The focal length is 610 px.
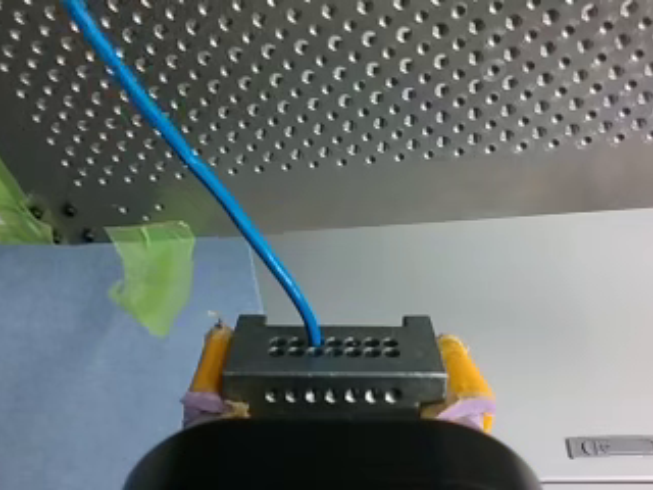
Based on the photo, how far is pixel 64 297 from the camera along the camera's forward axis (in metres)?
0.670

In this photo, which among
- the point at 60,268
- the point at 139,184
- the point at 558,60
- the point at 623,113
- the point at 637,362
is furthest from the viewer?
the point at 637,362

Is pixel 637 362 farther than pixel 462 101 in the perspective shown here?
Yes

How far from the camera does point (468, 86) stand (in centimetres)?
37.9

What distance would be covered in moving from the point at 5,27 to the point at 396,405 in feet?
1.209

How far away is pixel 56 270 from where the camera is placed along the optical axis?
0.656 metres

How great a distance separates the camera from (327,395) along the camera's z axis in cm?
11.2

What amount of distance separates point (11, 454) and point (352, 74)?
25.13 inches

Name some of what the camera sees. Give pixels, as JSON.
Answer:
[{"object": "blue cable", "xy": [201, 168]}]

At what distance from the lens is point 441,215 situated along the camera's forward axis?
0.462 metres

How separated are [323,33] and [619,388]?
0.630m

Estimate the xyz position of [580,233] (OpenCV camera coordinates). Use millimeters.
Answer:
(293, -13, 711)

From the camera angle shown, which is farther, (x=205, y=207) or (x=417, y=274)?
(x=417, y=274)

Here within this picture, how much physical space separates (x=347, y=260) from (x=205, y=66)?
17.05 inches

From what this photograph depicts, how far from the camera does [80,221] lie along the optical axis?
1.639ft

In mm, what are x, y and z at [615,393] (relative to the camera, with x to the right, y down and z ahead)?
(364, 186, 772)

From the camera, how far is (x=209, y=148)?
1.414ft

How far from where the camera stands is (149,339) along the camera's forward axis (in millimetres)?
701
